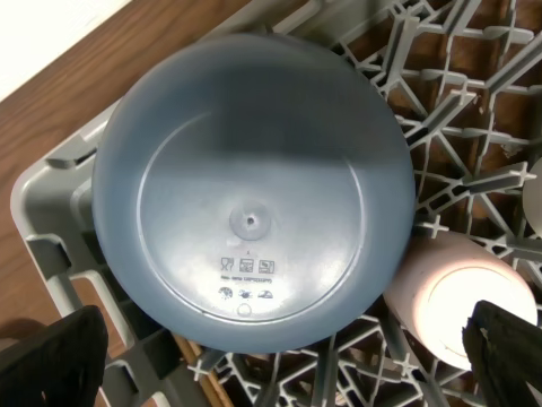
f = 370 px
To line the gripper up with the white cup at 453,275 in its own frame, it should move 8.4 centimetres right and 3.6 centimetres down.
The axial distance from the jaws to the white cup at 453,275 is 7.7 centimetres.
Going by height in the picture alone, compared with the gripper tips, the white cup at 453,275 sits higher.
